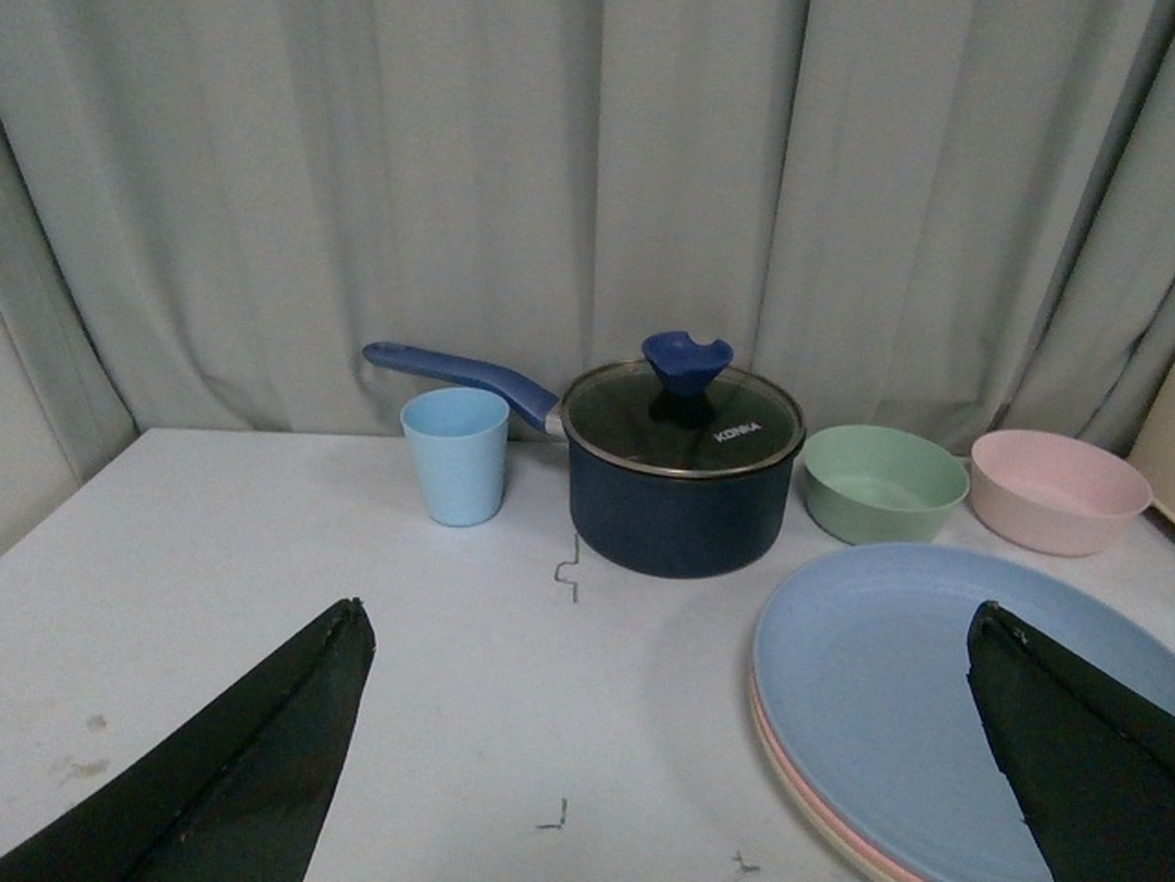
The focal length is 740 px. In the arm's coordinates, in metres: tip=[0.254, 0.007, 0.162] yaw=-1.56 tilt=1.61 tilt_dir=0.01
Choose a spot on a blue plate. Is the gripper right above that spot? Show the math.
Blue plate: pixel (858, 656)
Spot straight below the gripper: below the picture
Error right in the picture ≈ 0.157 m
Error up in the picture ≈ 0.239 m
Picture right, in the arm's axes = (cos(yaw), sin(yaw)) = (cos(-1.56), sin(-1.56)) = (0.011, -1.000)
Picture up, in the arm's axes = (-sin(yaw), cos(yaw)) = (1.000, 0.011)
Move = error right × picture right + error up × picture up = 0.157 × (0.011, -1.000) + 0.239 × (1.000, 0.011) = (0.241, -0.154) m
Goal = tip + move = (0.254, 0.007) + (0.241, -0.154) = (0.495, -0.147) m
Length of the move = √(0.241² + (-0.154)²) = 0.286 m
Lined up (within 0.02 m)? 0.286 ≥ 0.02, so no
